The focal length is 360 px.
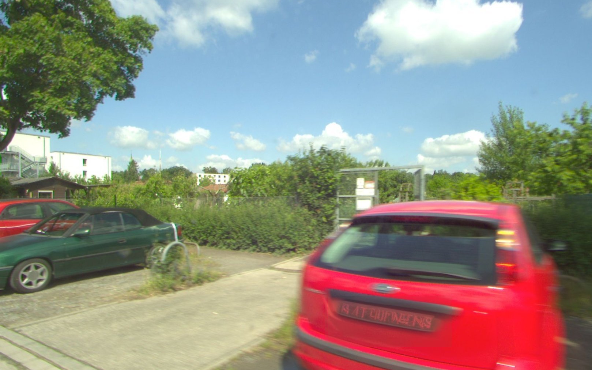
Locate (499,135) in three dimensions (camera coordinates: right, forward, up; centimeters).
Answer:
(1469, 2567, 343)

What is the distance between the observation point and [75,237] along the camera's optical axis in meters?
6.73

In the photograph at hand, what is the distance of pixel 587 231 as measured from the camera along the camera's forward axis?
21.1 feet

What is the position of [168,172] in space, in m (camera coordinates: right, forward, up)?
(-8.60, 24.47, 0.78)

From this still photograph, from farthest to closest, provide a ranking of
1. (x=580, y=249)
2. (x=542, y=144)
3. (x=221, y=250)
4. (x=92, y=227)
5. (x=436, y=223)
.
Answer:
(x=542, y=144) → (x=221, y=250) → (x=92, y=227) → (x=580, y=249) → (x=436, y=223)

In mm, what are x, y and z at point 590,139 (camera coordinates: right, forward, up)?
(9257, 11095, 1375)

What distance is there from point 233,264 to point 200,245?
12.0ft

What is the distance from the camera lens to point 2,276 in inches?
225

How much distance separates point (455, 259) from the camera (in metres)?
4.24

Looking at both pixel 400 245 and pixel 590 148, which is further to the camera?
pixel 590 148

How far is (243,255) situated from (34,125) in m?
9.22

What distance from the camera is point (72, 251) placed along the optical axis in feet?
21.5

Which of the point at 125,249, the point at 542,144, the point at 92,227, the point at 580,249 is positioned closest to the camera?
the point at 580,249

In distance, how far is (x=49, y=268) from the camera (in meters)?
6.27

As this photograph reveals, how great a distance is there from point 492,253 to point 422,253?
0.72 meters

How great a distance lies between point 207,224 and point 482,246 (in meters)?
10.0

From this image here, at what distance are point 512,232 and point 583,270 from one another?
5505 millimetres

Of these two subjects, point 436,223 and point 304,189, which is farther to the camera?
point 304,189

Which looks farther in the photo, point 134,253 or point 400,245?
point 134,253

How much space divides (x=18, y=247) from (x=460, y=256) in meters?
6.73

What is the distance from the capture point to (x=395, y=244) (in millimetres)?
3657

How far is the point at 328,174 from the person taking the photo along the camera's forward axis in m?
11.3

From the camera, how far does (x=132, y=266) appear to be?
8.36 m
